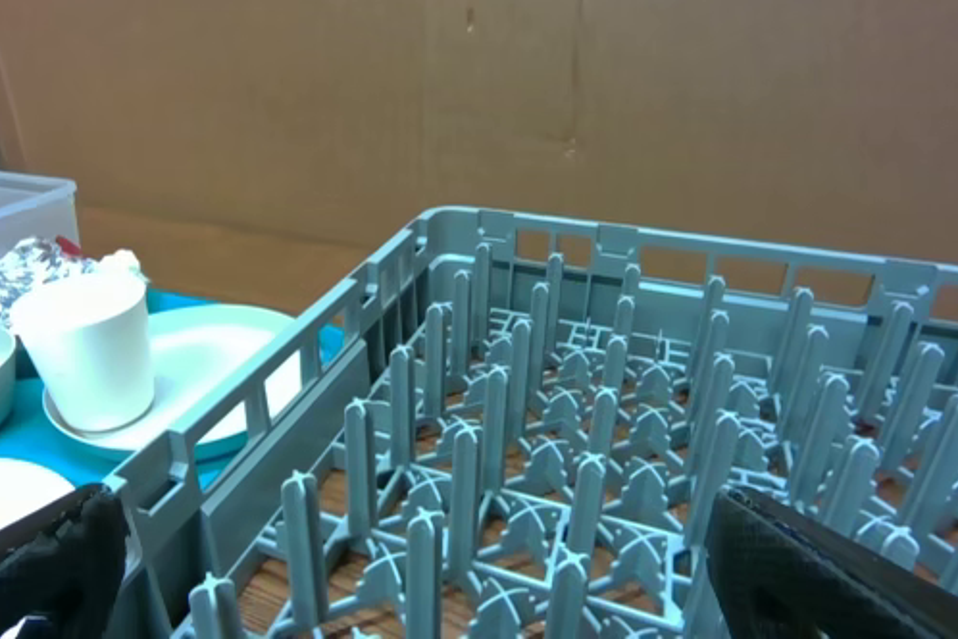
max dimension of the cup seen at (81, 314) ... 0.10 m
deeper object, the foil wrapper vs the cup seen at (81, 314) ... The foil wrapper
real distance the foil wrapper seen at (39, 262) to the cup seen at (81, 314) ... 0.13 m
